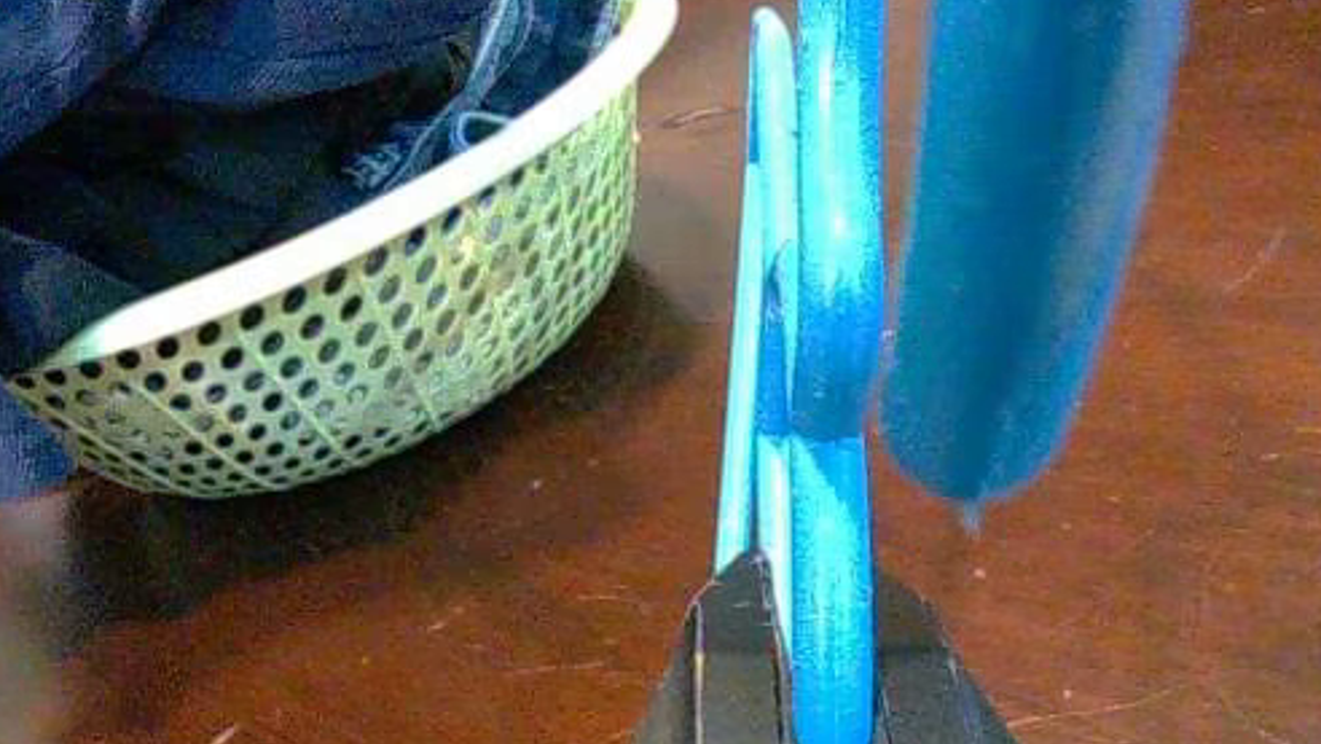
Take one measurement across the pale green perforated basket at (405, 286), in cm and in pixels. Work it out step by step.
True size ≈ 16.6 cm
Edge pixels: (113, 479), (635, 135)
Size in pixels = √((635 - 113)² + (479 - 135)²) = 625 px
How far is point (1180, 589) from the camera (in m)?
0.210
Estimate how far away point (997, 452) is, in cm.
7.8
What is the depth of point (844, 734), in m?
0.077
